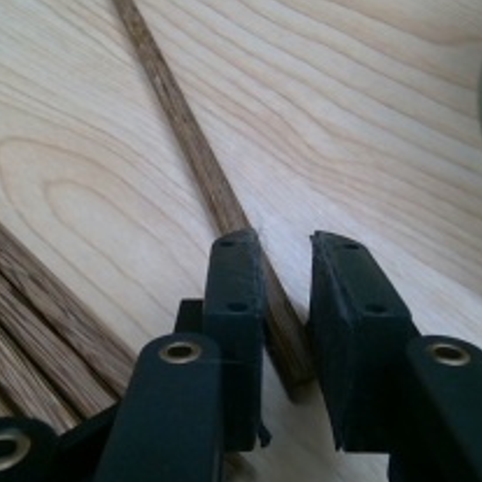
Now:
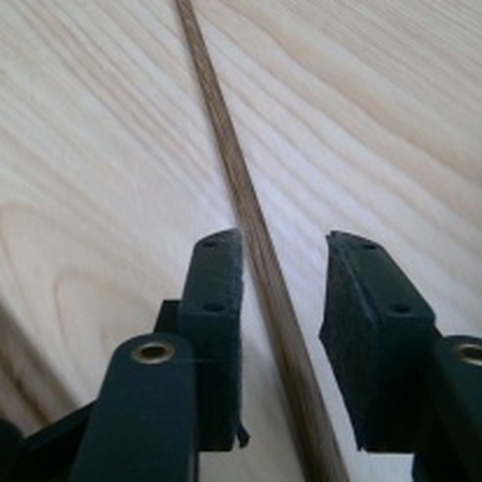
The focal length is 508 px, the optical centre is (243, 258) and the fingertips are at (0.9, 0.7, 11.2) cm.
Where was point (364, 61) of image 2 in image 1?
out of view
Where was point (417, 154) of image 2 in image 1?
[349, 14]
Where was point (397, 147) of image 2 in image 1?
[330, 11]
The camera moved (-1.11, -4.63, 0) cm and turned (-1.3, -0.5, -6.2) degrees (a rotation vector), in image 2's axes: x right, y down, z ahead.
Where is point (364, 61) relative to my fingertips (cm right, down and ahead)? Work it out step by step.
Same point in image 1: out of view, so can't triangulate
Depth by eye ≈ 18.6 cm
Right of the camera = (x − centre x) × depth / focal length = (364 − 243) × 18.6 / 508 = 4.4 cm
Down from the camera = (y − centre y) × depth / focal length = (61 − 258) × 18.6 / 508 = -7.2 cm
Offset = (right, down, depth) − fingertips = (4.4, -7.2, 18.6) − (0.9, 0.7, 11.2) = (3.5, -7.9, 7.4) cm
Between the fingers? no
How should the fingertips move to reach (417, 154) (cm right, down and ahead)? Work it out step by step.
Same point in image 1: (349, 14)
Lens distortion: small
Corrected for the turn = (349, 14) rotated by (1.3, 0.5, 6.2) degrees = (382, 13)
Parallax in y = 13 − 154 = -141 px
Pixels from centre = 13 − 258 = -245 px
Depth = (focal length × move down − pixels from centre × move ahead) / parallax = (508 × (-4.63) − (-245) × 0) / (-141) = (-2352.04 − 0) / (-141) = -2352.04 / (-141) = 16.7 cm
Right of the camera = (x − centre x) × depth / focal length = (417 − 243) × 16.7 / 508 = 5.7 cm
Down from the camera = (y − centre y) × depth / focal length = (154 − 258) × 16.7 / 508 = -3.4 cm
Offset = (right, down, depth) − fingertips = (5.7, -3.4, 16.7) − (0.9, 0.7, 11.2) = (4.8, -4.1, 5.5) cm
Between the fingers? no
